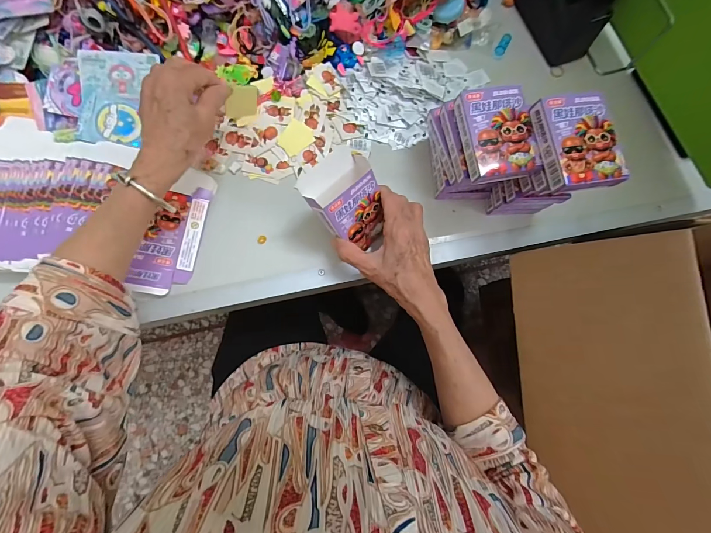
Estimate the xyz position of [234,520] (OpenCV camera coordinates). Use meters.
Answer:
(-0.068, 0.143, 0.189)

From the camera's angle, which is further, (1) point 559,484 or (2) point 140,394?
(2) point 140,394

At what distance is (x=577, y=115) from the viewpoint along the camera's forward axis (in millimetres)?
316

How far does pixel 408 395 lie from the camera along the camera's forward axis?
41.8cm

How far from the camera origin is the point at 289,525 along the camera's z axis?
187 millimetres

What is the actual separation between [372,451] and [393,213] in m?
0.22

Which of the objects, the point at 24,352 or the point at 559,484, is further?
the point at 559,484

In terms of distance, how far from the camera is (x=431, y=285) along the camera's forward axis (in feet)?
1.14

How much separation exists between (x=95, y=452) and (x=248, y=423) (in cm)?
11.2

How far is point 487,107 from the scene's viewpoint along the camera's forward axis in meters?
0.33

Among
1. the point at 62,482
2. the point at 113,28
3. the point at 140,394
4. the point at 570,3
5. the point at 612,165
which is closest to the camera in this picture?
the point at 62,482

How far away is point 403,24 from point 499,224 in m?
0.30

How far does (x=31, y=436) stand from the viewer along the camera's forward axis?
197mm

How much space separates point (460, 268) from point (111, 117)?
0.96 m

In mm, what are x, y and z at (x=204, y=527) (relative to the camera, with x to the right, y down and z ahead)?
(-80, 139, 179)

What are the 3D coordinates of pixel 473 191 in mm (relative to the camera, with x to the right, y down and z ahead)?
(150, -95, 426)

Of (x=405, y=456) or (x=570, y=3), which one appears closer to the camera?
(x=405, y=456)

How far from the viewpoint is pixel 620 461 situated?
36.6 cm

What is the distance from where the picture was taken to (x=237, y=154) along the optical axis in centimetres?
42.5

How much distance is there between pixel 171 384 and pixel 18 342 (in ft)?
2.71

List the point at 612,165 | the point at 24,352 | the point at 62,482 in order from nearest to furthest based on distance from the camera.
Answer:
the point at 62,482 → the point at 24,352 → the point at 612,165

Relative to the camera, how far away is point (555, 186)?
1.042 ft

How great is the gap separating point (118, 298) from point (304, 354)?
229 millimetres
